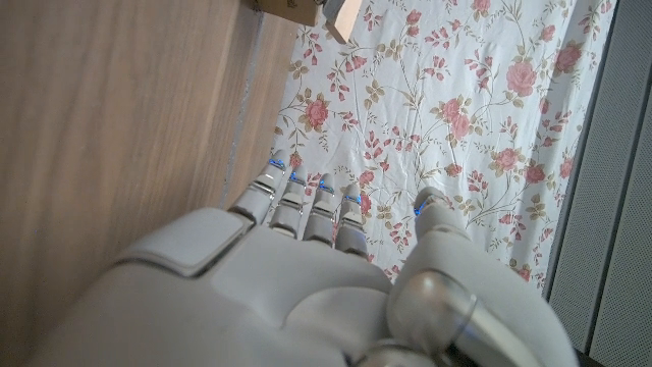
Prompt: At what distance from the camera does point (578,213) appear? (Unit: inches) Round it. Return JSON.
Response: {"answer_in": 48}

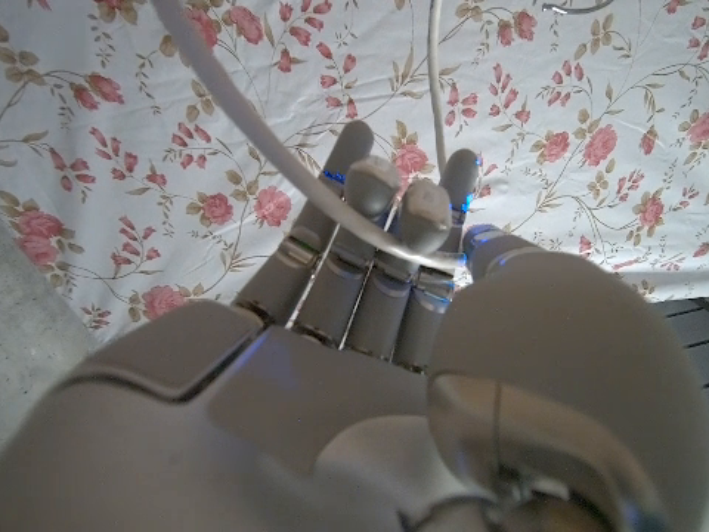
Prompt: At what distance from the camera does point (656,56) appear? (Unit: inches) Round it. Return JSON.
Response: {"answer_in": 20}

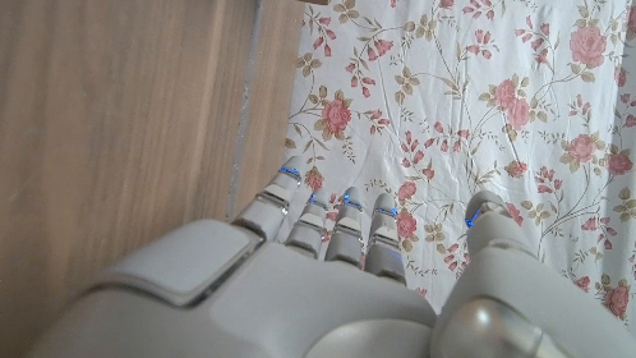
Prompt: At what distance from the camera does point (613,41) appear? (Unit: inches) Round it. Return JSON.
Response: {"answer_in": 21}

